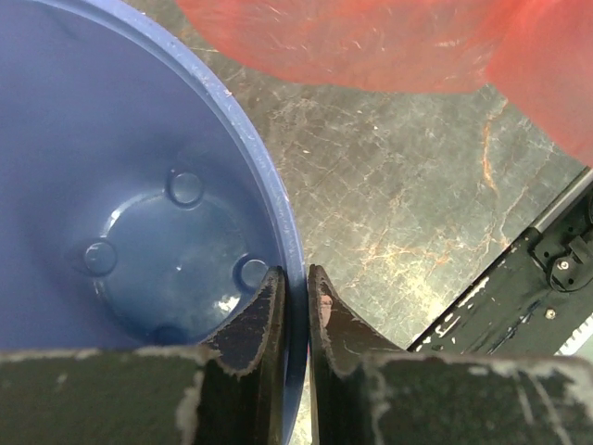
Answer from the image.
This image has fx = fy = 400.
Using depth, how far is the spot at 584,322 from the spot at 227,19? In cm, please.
It comes to 50.1cm.
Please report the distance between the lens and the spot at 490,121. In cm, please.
Roughly 43.6cm.
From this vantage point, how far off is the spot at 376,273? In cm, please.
Close to 41.8cm.
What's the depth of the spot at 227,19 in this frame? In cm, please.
Roughly 41.7cm.
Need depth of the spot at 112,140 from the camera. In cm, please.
Estimated at 19.3cm.
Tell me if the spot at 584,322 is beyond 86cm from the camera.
Nope.
